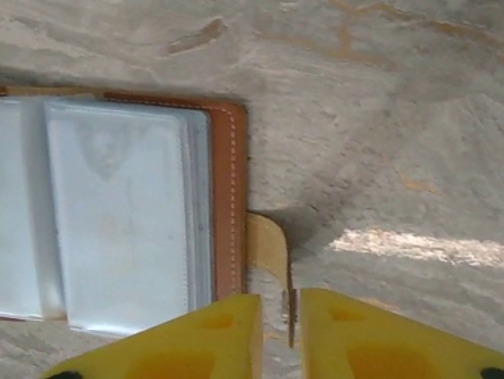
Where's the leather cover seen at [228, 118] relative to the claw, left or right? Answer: left
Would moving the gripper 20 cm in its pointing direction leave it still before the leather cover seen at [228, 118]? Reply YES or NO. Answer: NO
